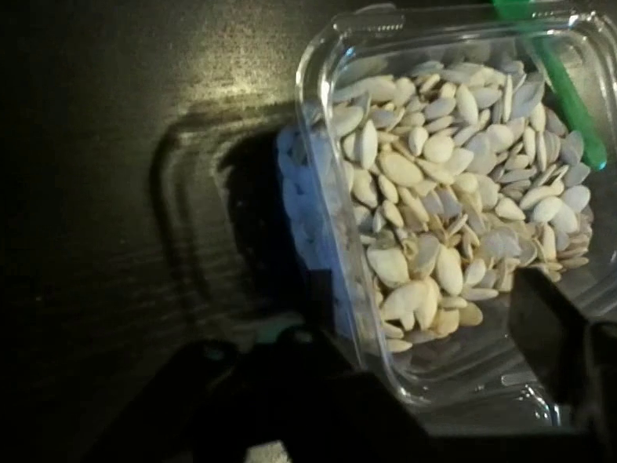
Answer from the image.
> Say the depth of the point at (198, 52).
236 mm.
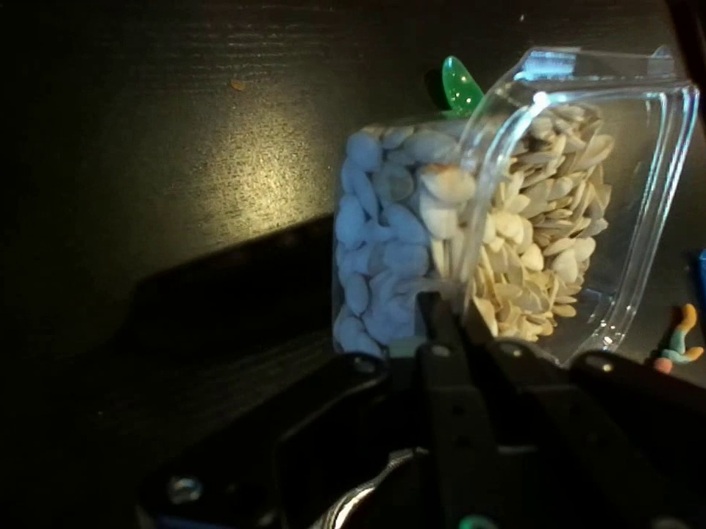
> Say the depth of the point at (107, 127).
253 mm.
